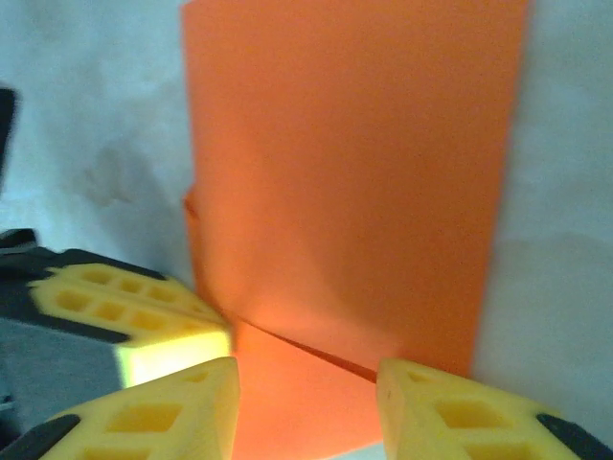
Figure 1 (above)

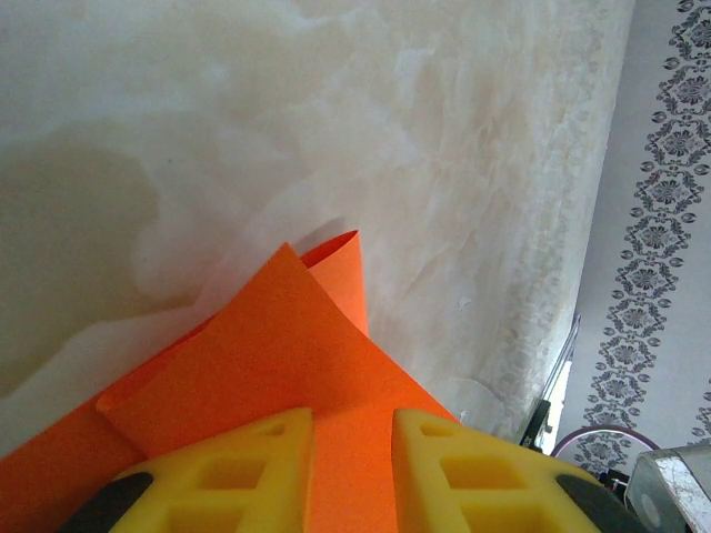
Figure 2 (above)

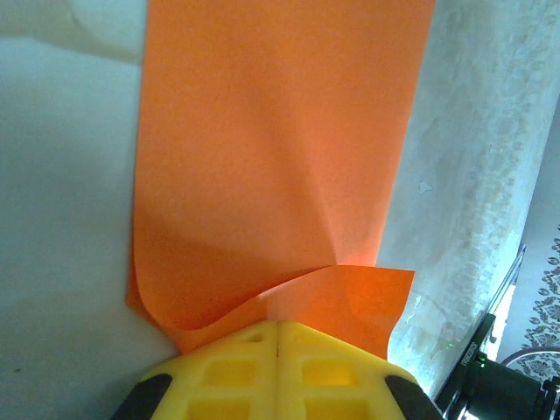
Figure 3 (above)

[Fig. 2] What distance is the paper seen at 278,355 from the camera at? 0.080 m
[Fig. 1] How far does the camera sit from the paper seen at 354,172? 0.095 m
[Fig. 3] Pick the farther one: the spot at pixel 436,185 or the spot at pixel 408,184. The spot at pixel 436,185
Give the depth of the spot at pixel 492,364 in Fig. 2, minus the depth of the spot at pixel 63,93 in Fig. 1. 0.068 m
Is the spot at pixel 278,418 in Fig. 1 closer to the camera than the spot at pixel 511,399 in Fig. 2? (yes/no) Yes
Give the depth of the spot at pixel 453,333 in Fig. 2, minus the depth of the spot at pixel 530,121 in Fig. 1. 0.115 m
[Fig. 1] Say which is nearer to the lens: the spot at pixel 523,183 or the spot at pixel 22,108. The spot at pixel 523,183
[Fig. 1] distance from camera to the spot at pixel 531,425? 0.061 m
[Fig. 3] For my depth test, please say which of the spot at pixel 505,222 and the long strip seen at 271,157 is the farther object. The spot at pixel 505,222
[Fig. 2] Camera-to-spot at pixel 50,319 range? 0.054 m
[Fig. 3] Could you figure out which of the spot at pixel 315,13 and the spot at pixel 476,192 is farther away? The spot at pixel 476,192
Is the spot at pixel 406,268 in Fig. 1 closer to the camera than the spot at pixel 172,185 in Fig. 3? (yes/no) No
